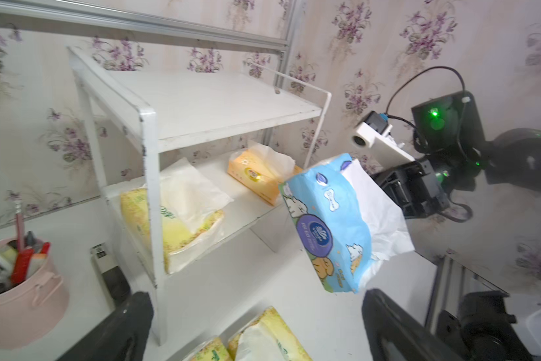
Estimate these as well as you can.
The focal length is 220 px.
Q1. quick check: the blue pack @ x=318, y=193 left or right of the tool tip
A1. Right.

Q2. Horizontal alignment with the soft yellow plastic tissue pack @ x=278, y=329 requires moving which way, left or right?
A2. Right.

Q3. Distance the end effector must still advance to draw even with the blue pack @ x=318, y=193? Roughly is fine. Say it as you would aloud.
A3. Fourteen centimetres.

Q4. the move, not forward, that aims the claw at the pink pen cup? Roughly is fine. Say it as you would aloud.
A4. Left thirty-two centimetres and down nineteen centimetres.

Q5. Question for the scene: gripper goes 6.9 centimetres ahead in its facing direction — is the soft yellow plastic tissue pack @ x=278, y=329 still beyond it? Write 1 for yes and 0 for no.
A5. 1

Q6. wrist camera vertical offset from the gripper's centerline to the soft yellow plastic tissue pack @ x=278, y=329
Roughly is fine. Say it as you would aloud.
A6. Down twenty-eight centimetres.

